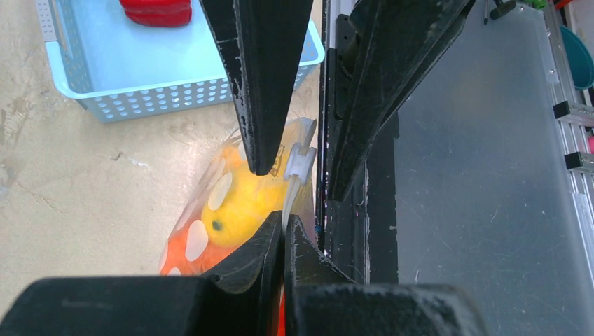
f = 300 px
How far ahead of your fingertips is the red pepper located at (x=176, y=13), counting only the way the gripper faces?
34.0 cm.
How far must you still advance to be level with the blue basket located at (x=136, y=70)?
27.9 cm.
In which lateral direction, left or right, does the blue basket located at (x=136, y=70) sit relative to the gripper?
Left.
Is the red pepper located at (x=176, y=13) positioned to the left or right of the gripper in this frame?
Left.
